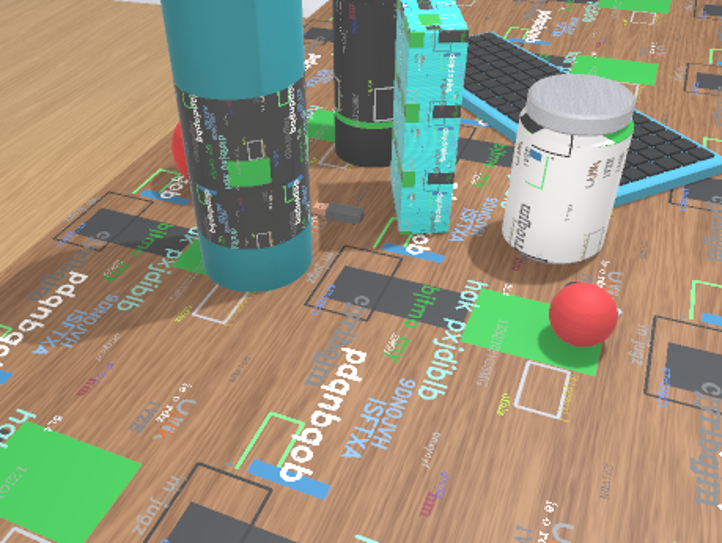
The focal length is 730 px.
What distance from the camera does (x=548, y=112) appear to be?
511 mm

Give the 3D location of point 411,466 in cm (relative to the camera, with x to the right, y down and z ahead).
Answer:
(2.9, 11.3, 42.6)

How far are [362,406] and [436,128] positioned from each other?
0.217 metres

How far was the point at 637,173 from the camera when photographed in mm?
651

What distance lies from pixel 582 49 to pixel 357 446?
2.156ft

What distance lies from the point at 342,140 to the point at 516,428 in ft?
1.130

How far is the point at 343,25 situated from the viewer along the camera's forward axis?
62.4 centimetres

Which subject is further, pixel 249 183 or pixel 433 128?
pixel 433 128

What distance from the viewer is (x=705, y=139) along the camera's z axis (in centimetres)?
73.4

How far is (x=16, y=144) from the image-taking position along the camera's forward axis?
2423 mm

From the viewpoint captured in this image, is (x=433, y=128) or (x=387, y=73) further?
(x=387, y=73)

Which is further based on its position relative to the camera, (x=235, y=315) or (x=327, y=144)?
(x=327, y=144)

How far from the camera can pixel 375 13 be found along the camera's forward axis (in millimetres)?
605

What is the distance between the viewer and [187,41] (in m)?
0.437

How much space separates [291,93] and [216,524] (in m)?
0.267

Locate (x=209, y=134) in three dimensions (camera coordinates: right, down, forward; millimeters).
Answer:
(-98, -88, 471)

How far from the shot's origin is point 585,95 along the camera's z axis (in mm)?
526
